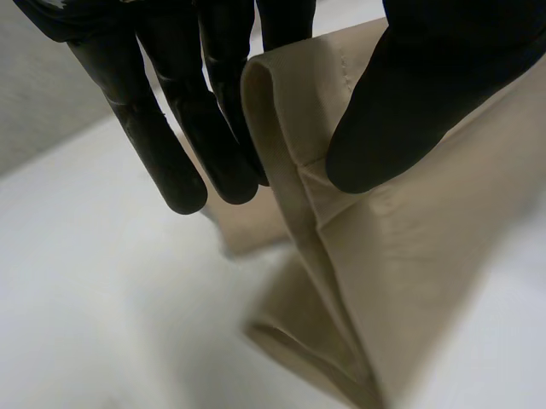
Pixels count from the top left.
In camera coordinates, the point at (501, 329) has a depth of 0.203 metres.
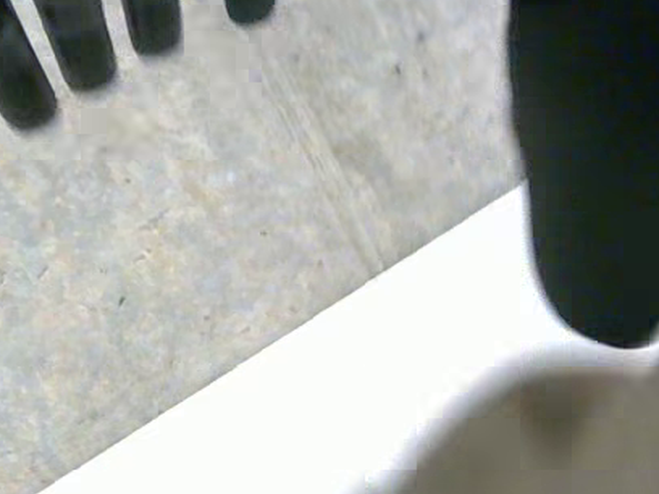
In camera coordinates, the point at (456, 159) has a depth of 0.595 metres.
